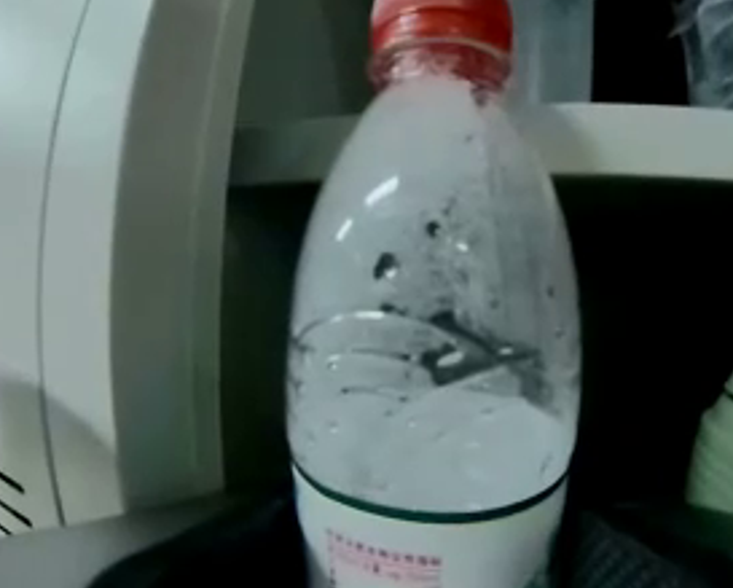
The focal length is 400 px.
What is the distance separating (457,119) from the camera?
6.9 cm

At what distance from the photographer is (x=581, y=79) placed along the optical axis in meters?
0.12

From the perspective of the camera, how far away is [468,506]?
0.06 metres

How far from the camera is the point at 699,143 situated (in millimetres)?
79

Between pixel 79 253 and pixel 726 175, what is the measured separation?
0.15 metres

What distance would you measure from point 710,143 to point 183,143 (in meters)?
0.13

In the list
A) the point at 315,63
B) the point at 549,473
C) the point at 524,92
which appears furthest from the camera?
the point at 315,63

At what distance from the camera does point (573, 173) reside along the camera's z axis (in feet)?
0.30

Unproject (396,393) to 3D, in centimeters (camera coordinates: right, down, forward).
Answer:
(0.5, 1.6, 6.4)

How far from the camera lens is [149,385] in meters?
0.09

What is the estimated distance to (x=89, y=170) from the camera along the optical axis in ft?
0.26

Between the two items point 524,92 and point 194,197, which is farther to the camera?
point 524,92

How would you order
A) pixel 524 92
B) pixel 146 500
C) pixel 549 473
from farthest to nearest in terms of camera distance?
pixel 524 92 → pixel 146 500 → pixel 549 473

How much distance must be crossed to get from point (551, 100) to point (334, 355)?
0.351 feet

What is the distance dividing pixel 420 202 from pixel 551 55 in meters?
0.10

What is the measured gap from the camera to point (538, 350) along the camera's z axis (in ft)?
0.21

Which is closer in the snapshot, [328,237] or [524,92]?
[328,237]

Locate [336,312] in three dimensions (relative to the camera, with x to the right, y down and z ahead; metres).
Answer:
(-0.005, 0.003, 0.070)

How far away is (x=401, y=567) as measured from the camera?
6.3 cm

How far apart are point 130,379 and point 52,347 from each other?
0.02 metres

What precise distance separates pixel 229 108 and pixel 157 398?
7.2 cm

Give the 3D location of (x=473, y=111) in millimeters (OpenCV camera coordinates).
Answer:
(19, -34, 70)

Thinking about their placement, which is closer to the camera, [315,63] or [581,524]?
[581,524]
